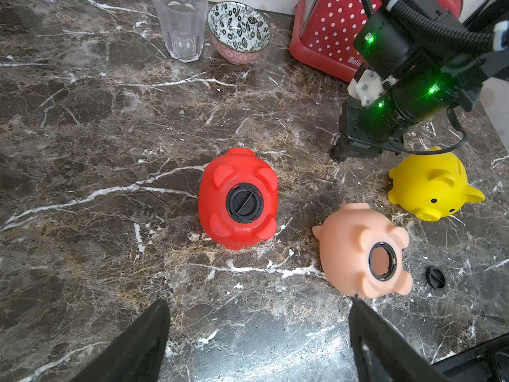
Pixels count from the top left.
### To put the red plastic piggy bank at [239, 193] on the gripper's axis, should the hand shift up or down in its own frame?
You'd move down.

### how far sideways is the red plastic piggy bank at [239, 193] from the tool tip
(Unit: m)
I'd say 0.022m left.

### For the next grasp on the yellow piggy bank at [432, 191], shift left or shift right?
Right, judging by the image.

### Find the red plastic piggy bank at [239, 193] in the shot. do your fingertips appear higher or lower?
The fingertips are lower in the shot.

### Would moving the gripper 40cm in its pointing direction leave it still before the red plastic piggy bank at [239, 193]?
no

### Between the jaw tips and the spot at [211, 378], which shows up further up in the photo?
The jaw tips are further up in the photo.

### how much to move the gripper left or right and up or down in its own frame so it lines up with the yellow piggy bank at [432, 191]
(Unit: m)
Go 0.276m right and 0.066m down.

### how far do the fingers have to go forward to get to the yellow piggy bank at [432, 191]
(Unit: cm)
24.0cm in the pointing direction.

